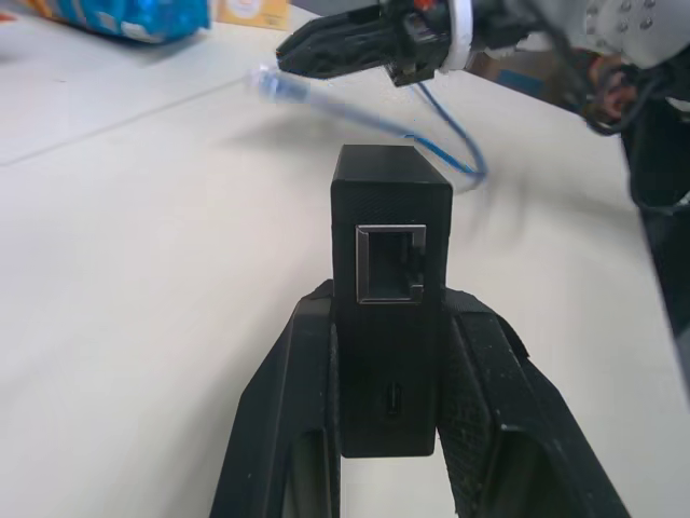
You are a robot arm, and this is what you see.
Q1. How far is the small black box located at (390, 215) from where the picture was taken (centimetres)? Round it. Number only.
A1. 7

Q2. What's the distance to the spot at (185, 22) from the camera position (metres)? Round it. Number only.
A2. 0.41

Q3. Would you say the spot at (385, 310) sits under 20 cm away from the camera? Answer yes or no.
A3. Yes.

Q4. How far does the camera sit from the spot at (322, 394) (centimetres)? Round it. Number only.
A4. 6

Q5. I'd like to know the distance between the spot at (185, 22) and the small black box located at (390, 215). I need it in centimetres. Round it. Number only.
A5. 44

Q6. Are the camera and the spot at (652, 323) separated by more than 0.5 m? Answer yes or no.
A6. No.

